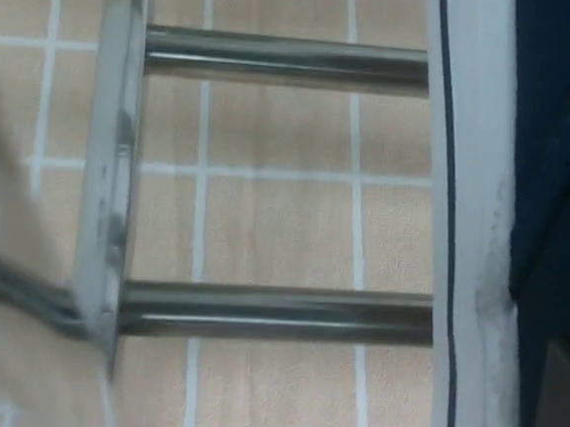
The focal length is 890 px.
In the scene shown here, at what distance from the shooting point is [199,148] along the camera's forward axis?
0.899 ft

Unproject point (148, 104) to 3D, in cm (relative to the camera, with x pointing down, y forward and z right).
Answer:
(-3.4, 27.6, -4.2)

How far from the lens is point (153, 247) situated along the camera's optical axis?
0.261 m

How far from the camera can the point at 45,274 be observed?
0.830ft

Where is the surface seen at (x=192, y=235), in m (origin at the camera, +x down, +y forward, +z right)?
(0.006, 0.264, -0.027)

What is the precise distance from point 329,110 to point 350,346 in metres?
0.077

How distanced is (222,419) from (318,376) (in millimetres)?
30

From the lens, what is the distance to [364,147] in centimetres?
28.3

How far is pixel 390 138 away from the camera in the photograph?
285 mm

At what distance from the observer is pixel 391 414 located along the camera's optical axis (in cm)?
25.4

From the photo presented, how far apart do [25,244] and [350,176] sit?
9.9 centimetres

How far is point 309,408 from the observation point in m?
0.252

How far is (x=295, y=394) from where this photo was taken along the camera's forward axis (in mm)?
252

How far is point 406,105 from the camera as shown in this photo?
29.1 cm

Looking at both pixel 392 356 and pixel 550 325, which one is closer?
pixel 550 325

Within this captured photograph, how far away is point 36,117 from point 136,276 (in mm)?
59

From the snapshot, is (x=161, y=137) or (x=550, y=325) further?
(x=161, y=137)

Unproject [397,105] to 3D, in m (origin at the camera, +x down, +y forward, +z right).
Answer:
(-0.036, 0.291, 0.037)

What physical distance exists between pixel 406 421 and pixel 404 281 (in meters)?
0.041
